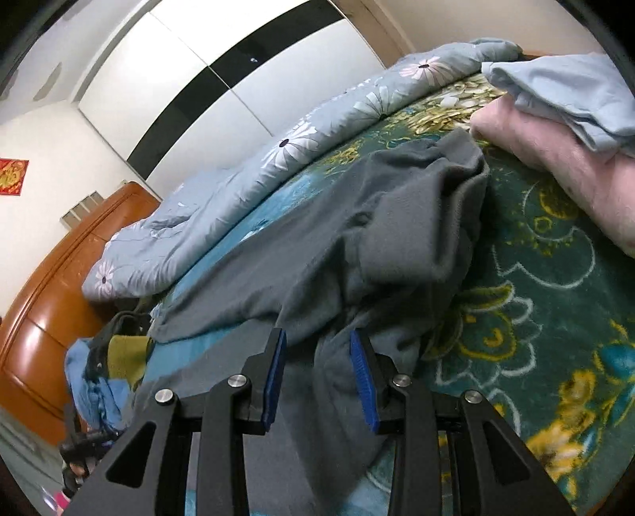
how far away is the spot at (209, 201) from the camera in this shot
Approx. 83.7 cm.
Tell me the distance from the camera to the spot at (254, 176).
Approx. 61.1 cm.
Is the spot at (291, 74) in front of the spot at (157, 365), as seen from the camera?
No.
Distance, the spot at (291, 74) to the spot at (378, 162)?
Approx. 164.2 cm.
